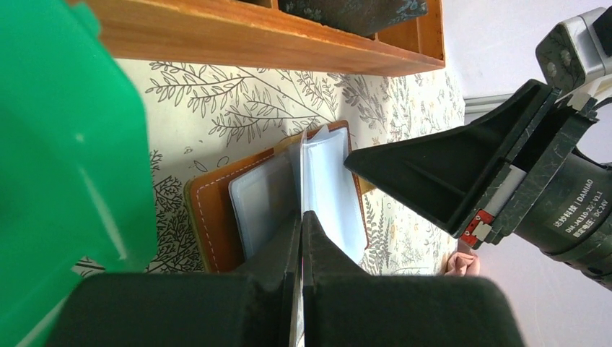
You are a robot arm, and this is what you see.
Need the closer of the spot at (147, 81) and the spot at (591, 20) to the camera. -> spot at (147, 81)
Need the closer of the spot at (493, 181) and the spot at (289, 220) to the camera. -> spot at (289, 220)
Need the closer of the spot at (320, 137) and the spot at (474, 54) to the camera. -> spot at (320, 137)
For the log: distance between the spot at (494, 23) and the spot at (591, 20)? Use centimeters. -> 37.1
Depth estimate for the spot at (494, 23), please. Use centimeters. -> 48.8
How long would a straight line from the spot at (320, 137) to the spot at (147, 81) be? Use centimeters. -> 10.8
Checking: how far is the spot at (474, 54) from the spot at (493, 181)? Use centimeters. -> 50.0
